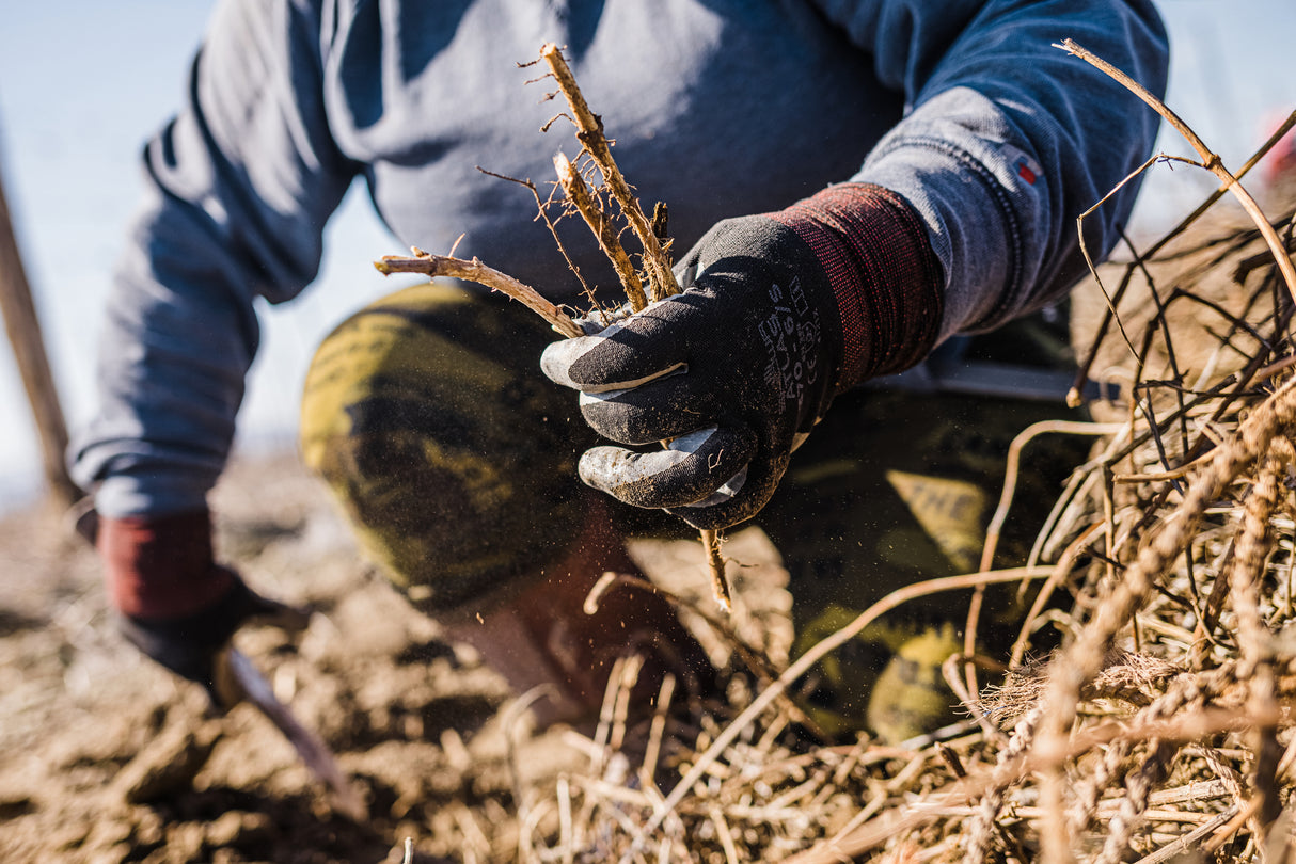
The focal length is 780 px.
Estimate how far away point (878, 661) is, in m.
0.502
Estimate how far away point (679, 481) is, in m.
0.317
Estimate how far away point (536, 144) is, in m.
0.448
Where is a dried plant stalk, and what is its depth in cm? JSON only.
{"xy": [613, 175], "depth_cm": 30.3}
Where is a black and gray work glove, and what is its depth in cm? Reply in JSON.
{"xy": [751, 351], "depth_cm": 32.6}
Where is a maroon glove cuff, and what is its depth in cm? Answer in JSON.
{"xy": [873, 276], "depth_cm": 35.9}
